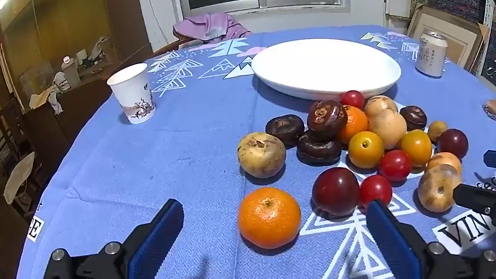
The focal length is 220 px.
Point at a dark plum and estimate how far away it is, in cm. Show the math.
Location: (335, 191)
Opposite edges: (311, 192), (359, 192)
Size in pixels = 359 - 311 = 48 px
Actual size ≈ 3.8 cm
Depth = focal length × actual size / size in pixels = 220 × 3.8 / 48 = 17.4 cm
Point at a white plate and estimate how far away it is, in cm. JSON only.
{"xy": [327, 67], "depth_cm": 39.4}
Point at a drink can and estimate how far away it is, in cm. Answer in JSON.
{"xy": [432, 54], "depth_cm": 34.3}
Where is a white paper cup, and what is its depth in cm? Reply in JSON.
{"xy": [132, 93], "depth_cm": 28.6}
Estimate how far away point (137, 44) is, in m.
1.097
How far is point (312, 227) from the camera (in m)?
0.172
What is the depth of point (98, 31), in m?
0.812
